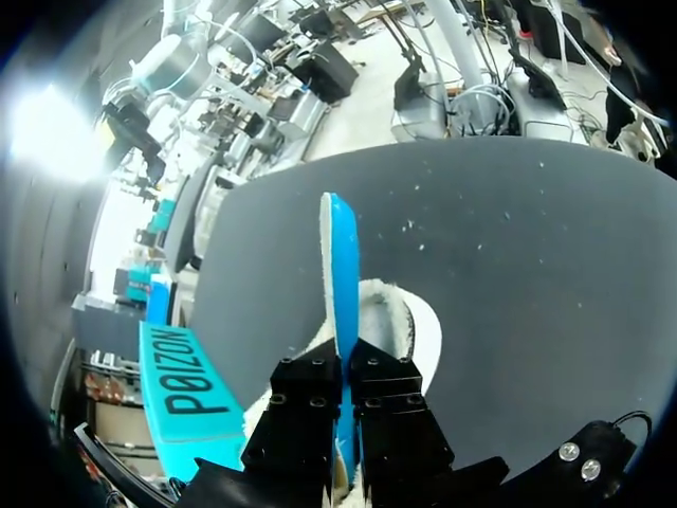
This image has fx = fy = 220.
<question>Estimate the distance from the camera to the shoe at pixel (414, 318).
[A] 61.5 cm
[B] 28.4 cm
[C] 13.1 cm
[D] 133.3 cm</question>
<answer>C</answer>
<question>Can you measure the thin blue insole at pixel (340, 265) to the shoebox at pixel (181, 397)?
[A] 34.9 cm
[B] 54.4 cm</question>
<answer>A</answer>
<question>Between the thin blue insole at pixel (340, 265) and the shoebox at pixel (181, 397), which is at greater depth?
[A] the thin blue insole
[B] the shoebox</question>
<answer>B</answer>
